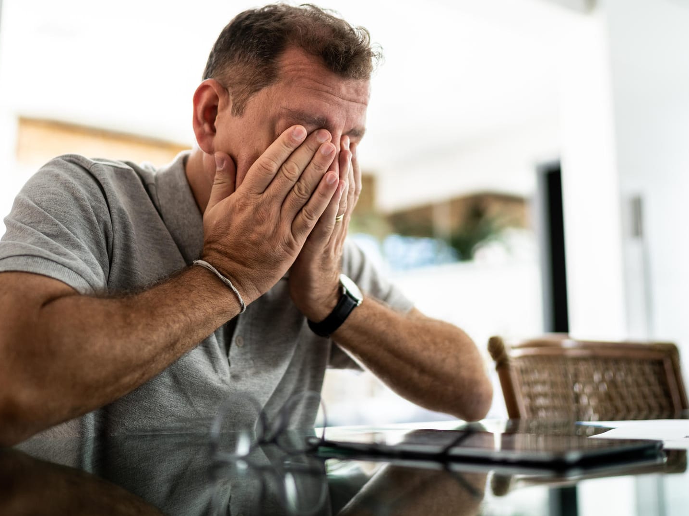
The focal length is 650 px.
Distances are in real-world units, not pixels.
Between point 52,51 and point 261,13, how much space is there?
3.82 meters

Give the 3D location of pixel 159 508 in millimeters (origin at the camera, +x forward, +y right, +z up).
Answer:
(343, -98, -133)

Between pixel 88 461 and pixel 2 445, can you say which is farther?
pixel 2 445

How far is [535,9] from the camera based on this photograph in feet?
10.0

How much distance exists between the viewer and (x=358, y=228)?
703 centimetres

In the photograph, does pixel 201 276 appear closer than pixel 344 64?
Yes

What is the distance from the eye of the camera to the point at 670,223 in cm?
316

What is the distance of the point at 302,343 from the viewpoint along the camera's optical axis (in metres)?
1.11

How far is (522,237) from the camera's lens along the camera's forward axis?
6253 mm

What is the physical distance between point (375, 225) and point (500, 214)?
1.39 metres

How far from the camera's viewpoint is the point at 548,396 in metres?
1.14

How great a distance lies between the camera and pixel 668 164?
3191 mm

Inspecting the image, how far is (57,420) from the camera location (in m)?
0.64

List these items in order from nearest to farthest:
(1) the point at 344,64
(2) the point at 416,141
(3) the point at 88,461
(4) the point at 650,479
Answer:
(4) the point at 650,479
(3) the point at 88,461
(1) the point at 344,64
(2) the point at 416,141

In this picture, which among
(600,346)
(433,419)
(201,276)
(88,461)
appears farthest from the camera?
(433,419)

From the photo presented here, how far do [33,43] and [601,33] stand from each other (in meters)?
3.38

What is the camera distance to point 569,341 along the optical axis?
120 centimetres

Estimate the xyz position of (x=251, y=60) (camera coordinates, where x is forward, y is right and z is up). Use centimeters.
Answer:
(101, -14, 31)

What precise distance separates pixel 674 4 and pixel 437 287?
11.6 feet

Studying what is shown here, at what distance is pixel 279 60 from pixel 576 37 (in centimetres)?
269

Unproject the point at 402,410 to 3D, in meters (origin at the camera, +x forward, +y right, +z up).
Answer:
(3.05, 0.27, -0.71)

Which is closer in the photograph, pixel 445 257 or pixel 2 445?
pixel 2 445

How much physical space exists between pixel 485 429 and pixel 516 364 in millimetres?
415
